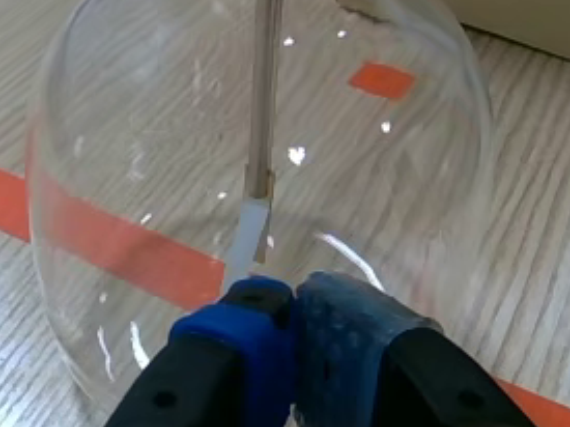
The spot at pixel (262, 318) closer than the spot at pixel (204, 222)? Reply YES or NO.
YES
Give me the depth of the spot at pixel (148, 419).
approximately 8.6 cm
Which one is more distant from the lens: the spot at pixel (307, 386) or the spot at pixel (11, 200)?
the spot at pixel (11, 200)
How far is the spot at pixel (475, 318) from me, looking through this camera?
approximately 21.4 cm
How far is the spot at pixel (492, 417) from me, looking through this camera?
approximately 8.9 cm
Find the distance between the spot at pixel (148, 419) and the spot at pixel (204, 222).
approximately 13.4 cm
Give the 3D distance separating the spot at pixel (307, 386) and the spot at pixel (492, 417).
approximately 3.5 cm
